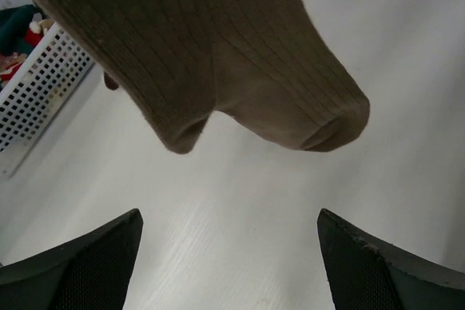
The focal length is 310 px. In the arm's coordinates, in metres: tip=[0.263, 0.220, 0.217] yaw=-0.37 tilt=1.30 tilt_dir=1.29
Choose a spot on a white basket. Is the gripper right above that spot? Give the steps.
White basket: pixel (13, 123)
Spot straight below the gripper: (288, 266)
Error right in the picture ≈ -0.374 m
Error up in the picture ≈ 0.202 m
Picture right, in the arm's axes = (cos(yaw), sin(yaw)) = (cos(-0.37), sin(-0.37)) = (0.932, -0.362)
Picture up, in the arm's axes = (-sin(yaw), cos(yaw)) = (0.362, 0.932)
Move = error right * picture right + error up * picture up = -0.374 * (0.932, -0.362) + 0.202 * (0.362, 0.932) = (-0.275, 0.324) m
Goal = tip + move = (0.263, 0.220) + (-0.275, 0.324) = (-0.012, 0.544) m
Length of the move = sqrt((-0.275)^2 + 0.324^2) = 0.425 m
Lined up (within 0.02 m)? 0.425 >= 0.02, so no
